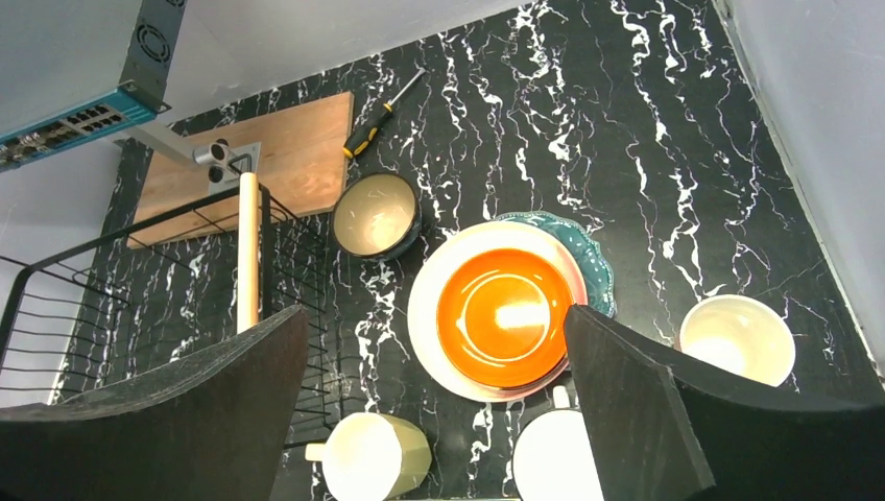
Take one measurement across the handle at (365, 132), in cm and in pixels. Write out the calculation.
True span ~ 10.8 cm
Edge pixels: (344, 154), (391, 107)
Span in pixels = sqrt((391 - 344)**2 + (154 - 107)**2) = 66 px
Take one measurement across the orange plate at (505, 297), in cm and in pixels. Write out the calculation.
True span ~ 14.9 cm
Edge pixels: (493, 385), (513, 249)
Span in pixels = sqrt((513 - 493)**2 + (385 - 249)**2) = 137 px
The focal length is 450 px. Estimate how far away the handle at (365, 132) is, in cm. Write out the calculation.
Depth = focal length * true span / span in pixels = 450 * 10.8 / 66 = 73.6 cm
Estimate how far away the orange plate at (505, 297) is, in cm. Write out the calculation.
Depth = focal length * true span / span in pixels = 450 * 14.9 / 137 = 48.9 cm
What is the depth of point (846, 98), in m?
0.42
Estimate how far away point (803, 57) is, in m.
0.47
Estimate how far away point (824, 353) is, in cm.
43.0
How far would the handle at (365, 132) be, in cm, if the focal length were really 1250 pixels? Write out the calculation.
Depth = focal length * true span / span in pixels = 1250 * 10.8 / 66 = 204.5 cm
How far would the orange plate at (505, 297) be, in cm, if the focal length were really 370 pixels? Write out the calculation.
Depth = focal length * true span / span in pixels = 370 * 14.9 / 137 = 40.2 cm
